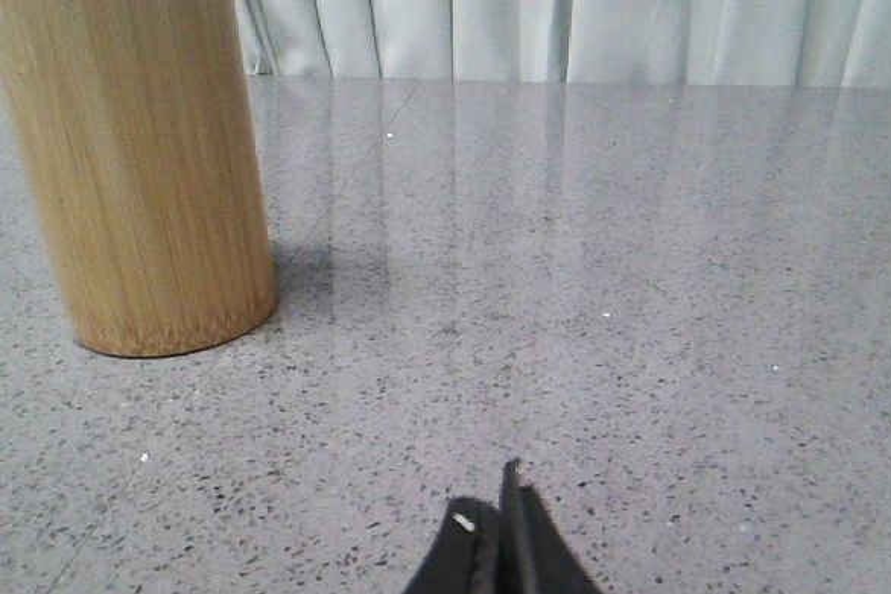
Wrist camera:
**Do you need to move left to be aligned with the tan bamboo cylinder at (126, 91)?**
Yes

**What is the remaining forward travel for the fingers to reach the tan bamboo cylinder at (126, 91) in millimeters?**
150

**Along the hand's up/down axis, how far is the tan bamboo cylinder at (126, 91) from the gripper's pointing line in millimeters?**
63 up

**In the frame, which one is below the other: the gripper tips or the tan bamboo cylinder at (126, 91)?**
The gripper tips

